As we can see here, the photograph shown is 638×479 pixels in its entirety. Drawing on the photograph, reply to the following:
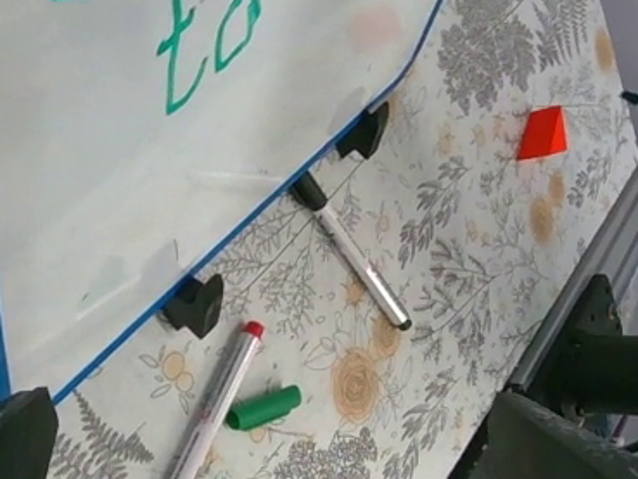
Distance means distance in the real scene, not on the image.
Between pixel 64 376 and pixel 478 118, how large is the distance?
1.232ft

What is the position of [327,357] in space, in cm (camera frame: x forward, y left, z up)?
(40.1, -0.4, -6.4)

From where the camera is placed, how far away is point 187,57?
19.9cm

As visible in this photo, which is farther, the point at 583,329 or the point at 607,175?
the point at 607,175

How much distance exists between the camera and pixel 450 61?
0.518 meters

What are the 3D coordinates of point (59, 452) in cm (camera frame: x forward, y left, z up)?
(27.9, 10.2, -8.3)

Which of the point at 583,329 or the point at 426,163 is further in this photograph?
the point at 583,329

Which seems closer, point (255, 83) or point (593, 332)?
point (255, 83)

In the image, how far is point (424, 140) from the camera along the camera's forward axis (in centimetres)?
48.7

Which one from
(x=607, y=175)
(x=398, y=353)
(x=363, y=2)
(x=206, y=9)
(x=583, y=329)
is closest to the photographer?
(x=206, y=9)

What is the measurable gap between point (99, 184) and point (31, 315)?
0.144ft

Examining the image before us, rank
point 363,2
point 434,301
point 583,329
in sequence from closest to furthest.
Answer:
point 363,2
point 434,301
point 583,329

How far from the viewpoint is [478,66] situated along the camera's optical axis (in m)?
0.546

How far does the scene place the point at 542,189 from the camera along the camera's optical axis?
60.8 centimetres

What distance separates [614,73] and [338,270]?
457 millimetres

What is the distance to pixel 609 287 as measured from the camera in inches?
26.52

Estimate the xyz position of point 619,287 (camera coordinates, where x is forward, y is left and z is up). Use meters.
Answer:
(0.707, -0.280, -0.047)

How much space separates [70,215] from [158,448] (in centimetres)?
15.6

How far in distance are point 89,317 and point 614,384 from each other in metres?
0.446

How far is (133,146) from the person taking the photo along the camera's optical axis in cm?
20.1

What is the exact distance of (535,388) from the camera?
0.563m

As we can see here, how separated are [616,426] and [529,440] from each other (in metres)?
0.575

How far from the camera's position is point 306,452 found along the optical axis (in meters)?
0.382
